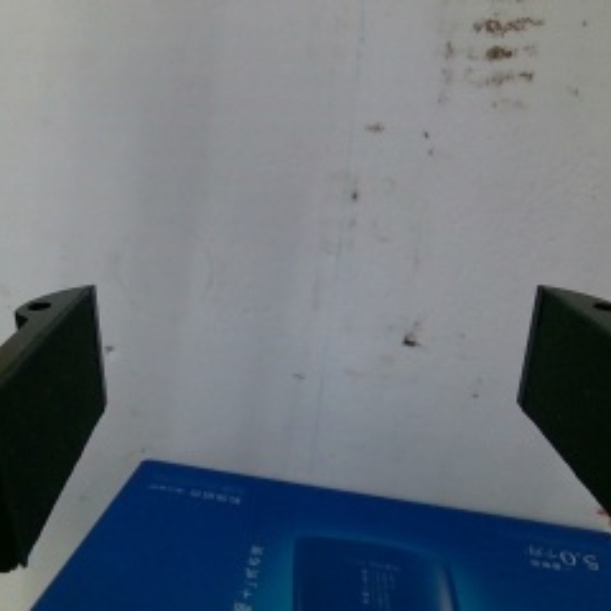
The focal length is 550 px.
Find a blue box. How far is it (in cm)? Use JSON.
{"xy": [210, 540], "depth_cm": 24.1}
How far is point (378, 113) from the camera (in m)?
0.251
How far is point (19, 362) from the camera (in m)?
0.077
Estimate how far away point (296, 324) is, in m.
0.277
